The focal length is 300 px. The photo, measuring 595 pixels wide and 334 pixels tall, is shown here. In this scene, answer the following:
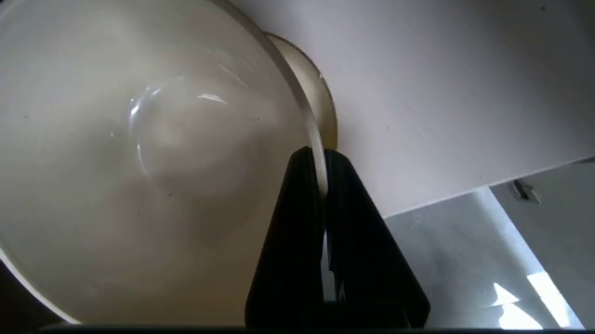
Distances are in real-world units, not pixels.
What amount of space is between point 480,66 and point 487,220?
1.498 ft

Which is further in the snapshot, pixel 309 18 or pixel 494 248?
pixel 494 248

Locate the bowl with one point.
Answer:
(139,139)

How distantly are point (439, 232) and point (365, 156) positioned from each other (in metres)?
0.448

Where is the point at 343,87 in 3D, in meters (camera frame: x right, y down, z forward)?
(0.027, -0.046, 0.176)

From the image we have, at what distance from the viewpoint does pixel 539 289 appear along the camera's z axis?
0.501 metres

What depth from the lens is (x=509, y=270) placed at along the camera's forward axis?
51.3 cm

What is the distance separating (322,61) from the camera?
0.180 metres

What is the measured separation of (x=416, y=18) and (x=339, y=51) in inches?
1.76

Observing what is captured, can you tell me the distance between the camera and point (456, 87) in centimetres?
15.9

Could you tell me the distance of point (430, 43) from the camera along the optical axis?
16.2 centimetres

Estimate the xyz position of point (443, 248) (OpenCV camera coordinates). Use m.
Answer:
(0.262, 0.146, 0.542)

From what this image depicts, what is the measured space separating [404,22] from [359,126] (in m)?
0.062

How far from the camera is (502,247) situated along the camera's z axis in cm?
51.5

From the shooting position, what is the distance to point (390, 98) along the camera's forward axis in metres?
0.168

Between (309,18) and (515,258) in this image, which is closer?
(309,18)

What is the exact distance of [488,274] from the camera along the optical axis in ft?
1.712
